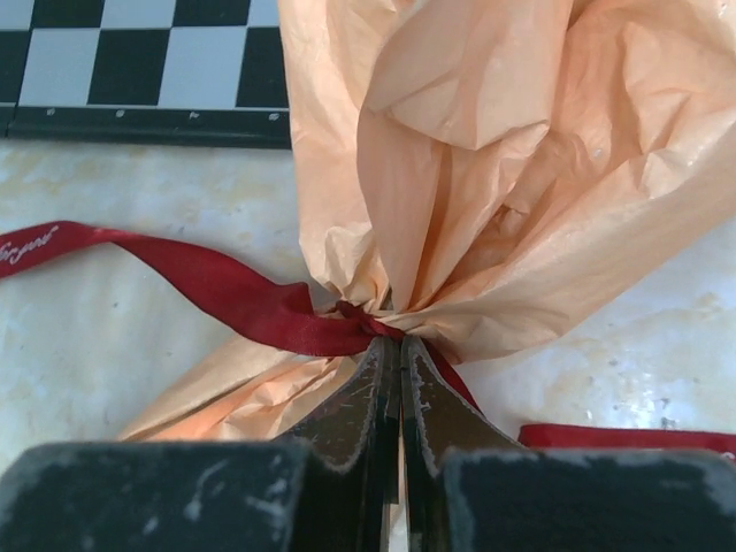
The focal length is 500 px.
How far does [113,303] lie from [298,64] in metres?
0.151

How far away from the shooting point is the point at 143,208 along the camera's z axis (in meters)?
0.236

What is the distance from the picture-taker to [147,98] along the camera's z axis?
21.8 centimetres

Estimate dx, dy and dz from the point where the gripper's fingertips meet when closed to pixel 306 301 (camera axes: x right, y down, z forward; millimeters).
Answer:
(-32, -12, 39)

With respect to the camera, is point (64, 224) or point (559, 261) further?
point (64, 224)

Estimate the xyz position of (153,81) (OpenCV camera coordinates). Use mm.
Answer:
(-90, -82, 218)

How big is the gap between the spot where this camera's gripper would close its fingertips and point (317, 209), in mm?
47

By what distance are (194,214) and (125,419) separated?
9.4 centimetres

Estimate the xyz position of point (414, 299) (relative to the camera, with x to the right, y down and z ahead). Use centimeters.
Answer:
(1.4, 0.7, 14.5)

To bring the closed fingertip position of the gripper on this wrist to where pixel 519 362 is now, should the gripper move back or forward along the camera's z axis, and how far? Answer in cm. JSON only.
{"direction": "forward", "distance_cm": 3.4}

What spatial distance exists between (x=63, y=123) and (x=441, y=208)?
180mm

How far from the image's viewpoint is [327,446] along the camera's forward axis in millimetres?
73

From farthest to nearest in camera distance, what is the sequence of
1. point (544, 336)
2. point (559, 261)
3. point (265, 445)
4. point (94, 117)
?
point (94, 117), point (544, 336), point (559, 261), point (265, 445)

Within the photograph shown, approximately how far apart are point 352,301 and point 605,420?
103 mm

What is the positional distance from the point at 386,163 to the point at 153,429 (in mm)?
144

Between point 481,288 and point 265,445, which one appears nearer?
point 265,445

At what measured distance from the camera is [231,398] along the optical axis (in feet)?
0.607

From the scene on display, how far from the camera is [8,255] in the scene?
0.249m

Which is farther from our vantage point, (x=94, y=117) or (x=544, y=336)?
(x=94, y=117)

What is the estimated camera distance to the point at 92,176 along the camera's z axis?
24.6 cm

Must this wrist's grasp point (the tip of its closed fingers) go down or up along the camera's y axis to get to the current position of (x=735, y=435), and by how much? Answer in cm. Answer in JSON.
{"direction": "down", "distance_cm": 3.4}

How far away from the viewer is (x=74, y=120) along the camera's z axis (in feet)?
0.742

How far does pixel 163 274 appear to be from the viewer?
22.0 centimetres

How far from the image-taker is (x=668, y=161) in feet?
0.374

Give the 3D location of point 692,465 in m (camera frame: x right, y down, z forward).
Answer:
(0.022, 0.013, 0.031)

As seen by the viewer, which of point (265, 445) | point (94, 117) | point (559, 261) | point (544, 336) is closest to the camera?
point (265, 445)

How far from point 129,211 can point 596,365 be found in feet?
0.695
